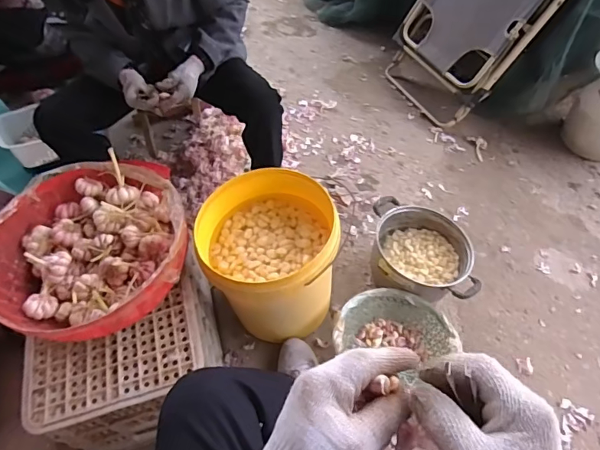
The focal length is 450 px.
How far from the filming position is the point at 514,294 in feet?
5.049

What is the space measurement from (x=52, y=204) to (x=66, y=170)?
95mm

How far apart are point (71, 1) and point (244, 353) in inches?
39.26

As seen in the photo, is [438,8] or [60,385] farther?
[438,8]

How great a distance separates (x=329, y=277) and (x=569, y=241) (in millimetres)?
1155

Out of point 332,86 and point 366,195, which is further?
point 332,86

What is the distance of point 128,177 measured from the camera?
114.4cm

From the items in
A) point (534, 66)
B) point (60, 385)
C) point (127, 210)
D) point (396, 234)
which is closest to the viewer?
point (60, 385)

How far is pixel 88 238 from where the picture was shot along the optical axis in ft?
3.753

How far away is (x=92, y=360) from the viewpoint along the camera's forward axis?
102.5cm

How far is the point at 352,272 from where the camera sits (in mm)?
1515

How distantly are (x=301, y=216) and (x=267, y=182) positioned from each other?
0.139 m

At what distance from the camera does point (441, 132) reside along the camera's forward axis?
7.271ft

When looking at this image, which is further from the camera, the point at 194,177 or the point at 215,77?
the point at 194,177

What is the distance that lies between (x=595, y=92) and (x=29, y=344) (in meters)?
2.374

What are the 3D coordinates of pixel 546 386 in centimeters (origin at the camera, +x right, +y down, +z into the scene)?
(74.0, 48.3, 133.3)

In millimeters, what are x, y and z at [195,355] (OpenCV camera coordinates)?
(-227, 284, 994)

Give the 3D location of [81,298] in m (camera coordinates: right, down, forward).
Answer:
(-0.493, 0.165, 1.039)

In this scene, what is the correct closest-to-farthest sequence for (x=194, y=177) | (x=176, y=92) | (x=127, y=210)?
(x=127, y=210) → (x=176, y=92) → (x=194, y=177)

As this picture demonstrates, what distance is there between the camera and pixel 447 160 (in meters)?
2.055

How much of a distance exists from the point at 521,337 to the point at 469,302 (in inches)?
7.56

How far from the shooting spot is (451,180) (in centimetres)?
195.8

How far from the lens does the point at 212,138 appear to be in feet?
5.797
